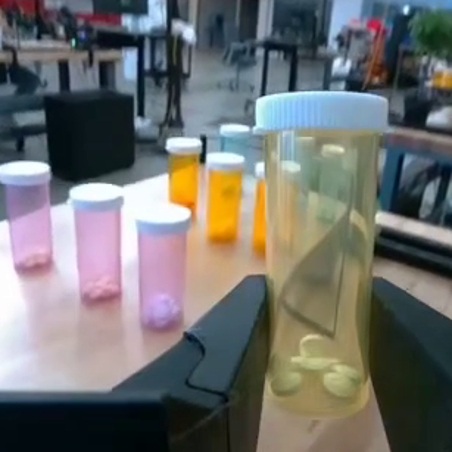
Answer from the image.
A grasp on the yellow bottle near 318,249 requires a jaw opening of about 2 cm.
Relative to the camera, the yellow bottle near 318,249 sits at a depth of 9 cm.
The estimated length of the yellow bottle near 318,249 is 6 cm.
